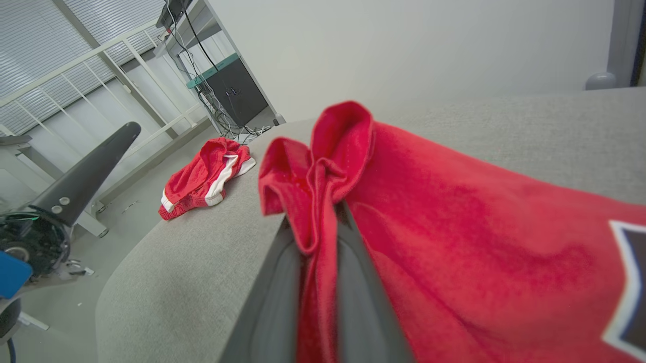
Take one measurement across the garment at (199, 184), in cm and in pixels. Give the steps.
Real size ≈ 18.0 cm
Edges: (164, 219), (240, 145)
Size in the image = √((240 − 164)² + (219 − 145)²) = 106 px
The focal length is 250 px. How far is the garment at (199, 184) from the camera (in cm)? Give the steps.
Depth = focal length × real size / size in the image = 250 × 18.0 / 106 = 42.5 cm
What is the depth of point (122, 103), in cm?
253.0
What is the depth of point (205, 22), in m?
1.21
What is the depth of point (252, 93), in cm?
213.6
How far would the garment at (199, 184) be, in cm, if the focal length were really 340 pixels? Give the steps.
Depth = focal length × real size / size in the image = 340 × 18.0 / 106 = 57.7 cm
